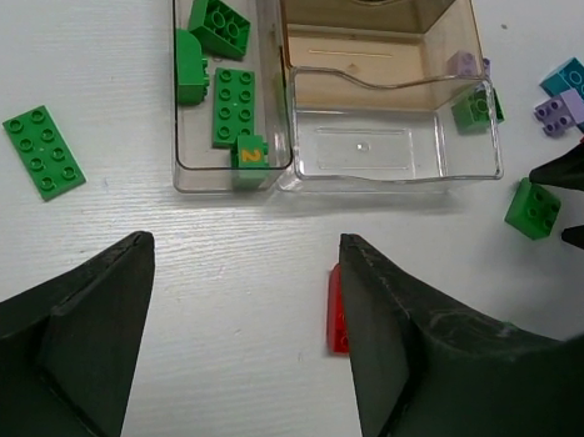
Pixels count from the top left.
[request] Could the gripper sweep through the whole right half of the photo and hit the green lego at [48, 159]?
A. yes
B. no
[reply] B. no
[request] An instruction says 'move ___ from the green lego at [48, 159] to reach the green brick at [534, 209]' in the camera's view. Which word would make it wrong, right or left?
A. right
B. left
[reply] B. left
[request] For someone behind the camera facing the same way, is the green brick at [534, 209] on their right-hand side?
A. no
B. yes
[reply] B. yes
